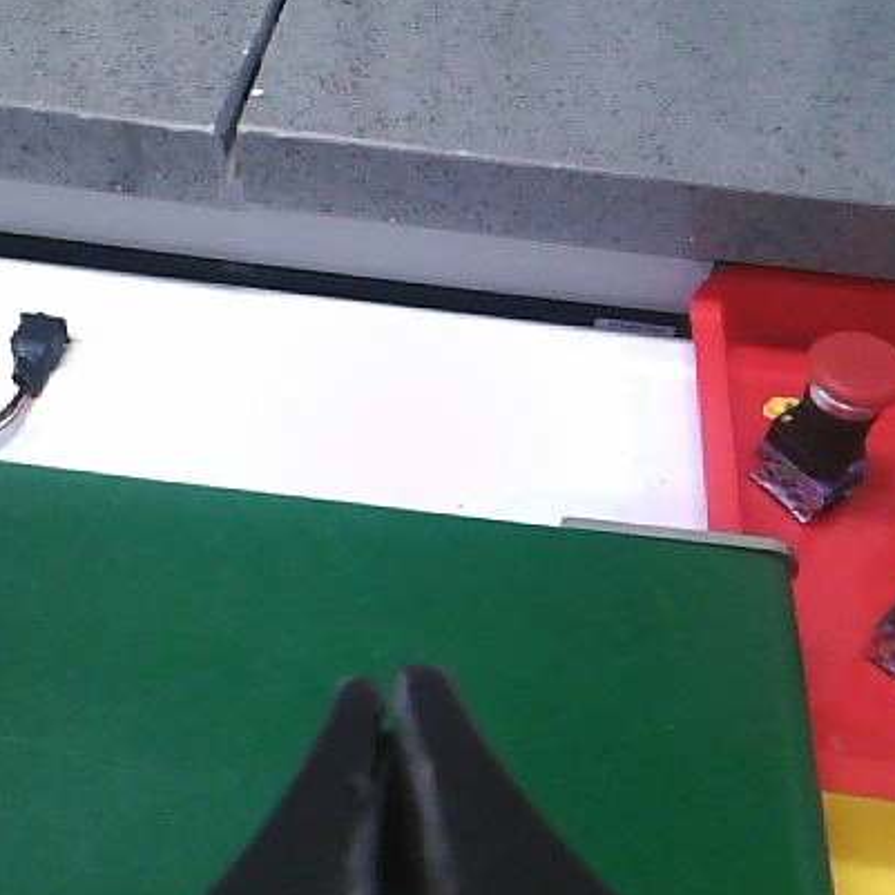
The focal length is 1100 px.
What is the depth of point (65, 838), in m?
0.299
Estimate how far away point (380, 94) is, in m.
0.481
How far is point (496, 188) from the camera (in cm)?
46.5
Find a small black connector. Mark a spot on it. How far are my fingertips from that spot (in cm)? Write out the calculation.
Where the fingertips would meet: pixel (409, 762), depth ≈ 11.7 cm
Small black connector: pixel (39, 342), depth ≈ 49.2 cm
Ahead = object depth - fingertip depth = 49.2 - 11.7 = 37.5 cm
Right of the fingertips ≈ -15.6 cm
Down from the fingertips ≈ -8.5 cm
Total distance = √(ahead² + right² + down²) = √(37.5² + (-15.6)² + (-8.5)²) = 41.5 cm
